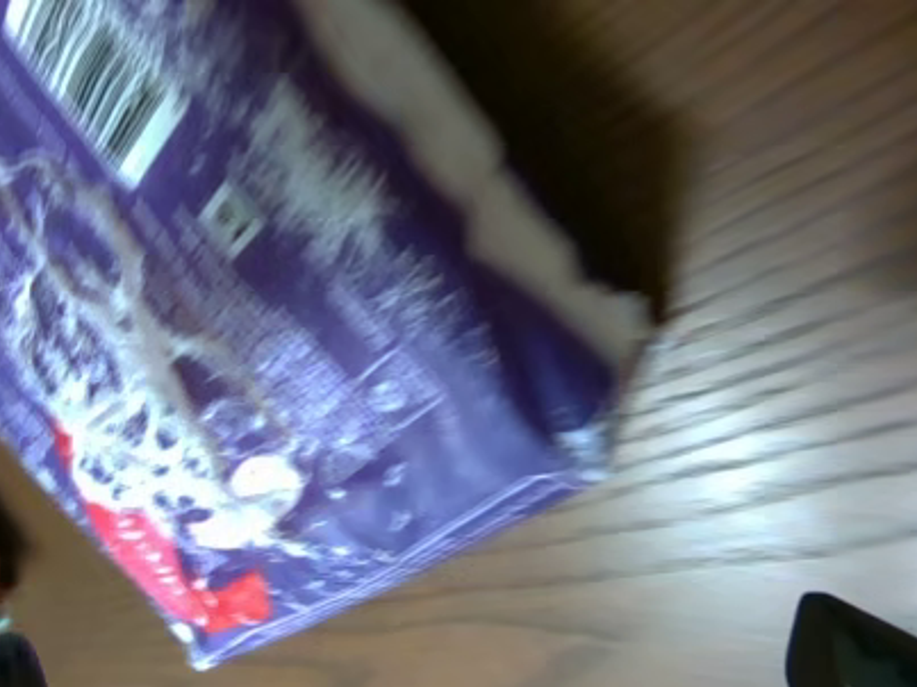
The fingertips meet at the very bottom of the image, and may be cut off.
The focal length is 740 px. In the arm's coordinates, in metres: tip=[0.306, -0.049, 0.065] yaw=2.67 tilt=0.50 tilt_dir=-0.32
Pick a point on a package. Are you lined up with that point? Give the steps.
Package: pixel (235, 285)
Where the gripper would land: (482, 548)
Offset right in the image ≈ -0.039 m
Offset up in the image ≈ 0.039 m
Image right, in the arm's axes = (cos(yaw), sin(yaw)) = (cos(2.67), sin(2.67)) = (-0.891, 0.454)
Image up, in the arm's axes = (-sin(yaw), cos(yaw)) = (-0.454, -0.891)
Move = offset right × image right + offset up × image up = -0.039 × (-0.891, 0.454) + 0.039 × (-0.454, -0.891) = (0.017, -0.052) m
New position = tip + move = (0.306, -0.049) + (0.017, -0.052) = (0.323, -0.101) m
Distance to move = √(0.017² + (-0.052)²) = 0.055 m
Lined up (within 0.02 m)? 0.055 ≥ 0.02, so no
